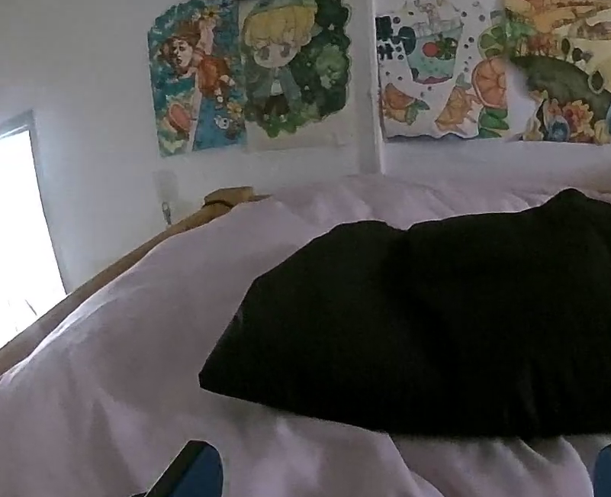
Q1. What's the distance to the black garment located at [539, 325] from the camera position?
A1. 0.222 m.

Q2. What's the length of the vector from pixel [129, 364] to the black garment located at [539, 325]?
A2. 0.292 m.

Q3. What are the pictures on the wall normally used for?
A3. They are used to decorate a room.

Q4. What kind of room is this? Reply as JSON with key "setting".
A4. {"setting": "bedroom"}

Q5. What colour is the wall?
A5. White

